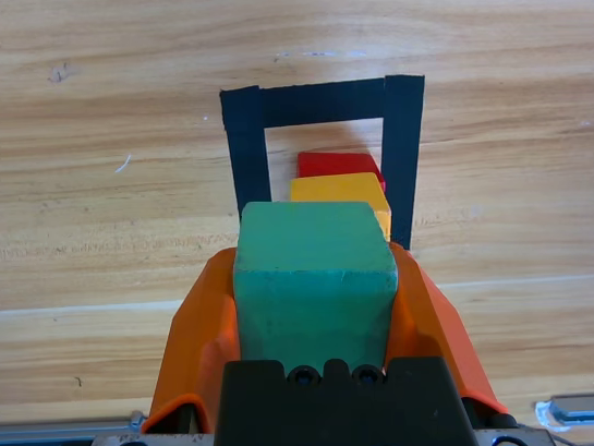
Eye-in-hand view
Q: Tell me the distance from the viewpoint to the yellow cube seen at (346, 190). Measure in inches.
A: About 7.2 in.
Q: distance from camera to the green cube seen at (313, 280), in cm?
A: 10.7 cm from the camera.
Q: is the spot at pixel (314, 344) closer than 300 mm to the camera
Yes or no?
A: Yes.
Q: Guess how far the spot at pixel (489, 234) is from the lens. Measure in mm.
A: 261 mm.
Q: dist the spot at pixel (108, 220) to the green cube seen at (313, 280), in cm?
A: Roughly 18.3 cm in a straight line.
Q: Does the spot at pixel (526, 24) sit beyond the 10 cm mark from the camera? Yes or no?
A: Yes.
